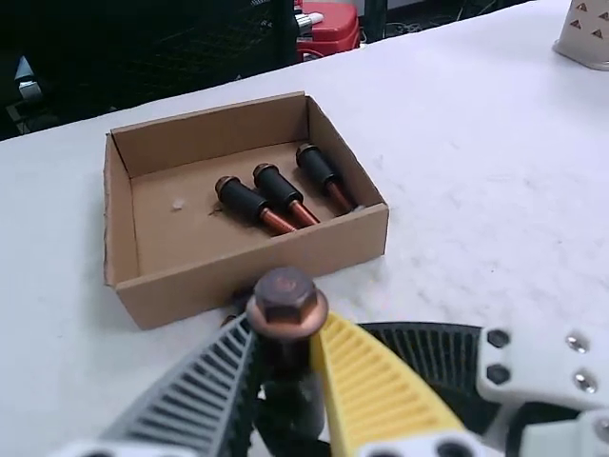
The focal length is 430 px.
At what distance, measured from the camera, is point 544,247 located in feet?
0.92

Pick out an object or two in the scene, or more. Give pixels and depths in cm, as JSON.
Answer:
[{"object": "upright bolt", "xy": [288, 298], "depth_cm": 11.0}]

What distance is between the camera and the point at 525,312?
0.821ft

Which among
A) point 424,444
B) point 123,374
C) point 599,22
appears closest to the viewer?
point 424,444

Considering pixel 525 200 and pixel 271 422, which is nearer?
pixel 271 422

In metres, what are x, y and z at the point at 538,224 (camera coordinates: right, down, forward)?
(0.158, -0.003, 0.292)

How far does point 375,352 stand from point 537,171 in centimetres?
27.8

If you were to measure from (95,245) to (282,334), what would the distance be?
235mm

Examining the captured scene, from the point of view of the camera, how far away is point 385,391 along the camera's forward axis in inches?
3.61

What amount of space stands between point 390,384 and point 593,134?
0.34m

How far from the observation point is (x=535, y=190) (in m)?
0.31

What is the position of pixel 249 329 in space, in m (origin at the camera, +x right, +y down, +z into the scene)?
(-0.014, 0.027, 0.114)

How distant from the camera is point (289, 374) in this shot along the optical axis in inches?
4.66

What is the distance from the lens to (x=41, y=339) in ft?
0.82

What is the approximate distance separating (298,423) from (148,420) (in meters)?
0.06

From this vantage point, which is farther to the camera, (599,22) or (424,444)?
(599,22)

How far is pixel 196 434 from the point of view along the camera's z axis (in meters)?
0.08

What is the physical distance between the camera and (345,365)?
0.10m
